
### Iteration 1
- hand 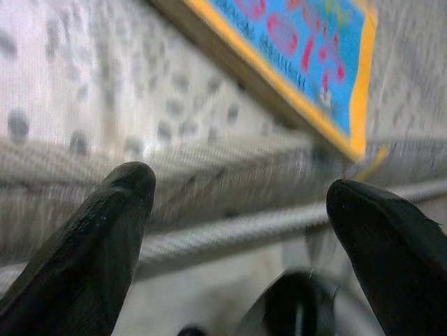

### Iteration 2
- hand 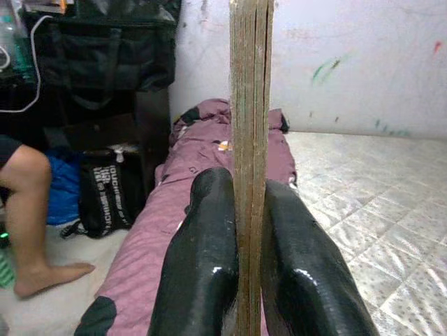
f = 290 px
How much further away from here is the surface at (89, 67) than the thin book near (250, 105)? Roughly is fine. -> Around 0.82 meters.
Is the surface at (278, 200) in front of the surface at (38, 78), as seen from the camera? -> Yes.
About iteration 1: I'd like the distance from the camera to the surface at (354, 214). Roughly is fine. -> Around 0.09 meters.
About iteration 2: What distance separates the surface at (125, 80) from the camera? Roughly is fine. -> Around 0.91 meters.
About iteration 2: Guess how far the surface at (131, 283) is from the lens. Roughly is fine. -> Around 0.54 meters.
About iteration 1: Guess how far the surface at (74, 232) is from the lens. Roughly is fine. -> Around 0.06 meters.
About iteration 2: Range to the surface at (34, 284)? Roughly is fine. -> Around 0.92 meters.
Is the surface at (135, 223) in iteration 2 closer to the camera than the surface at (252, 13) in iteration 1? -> No.
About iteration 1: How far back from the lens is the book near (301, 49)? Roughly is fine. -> Around 0.16 meters.
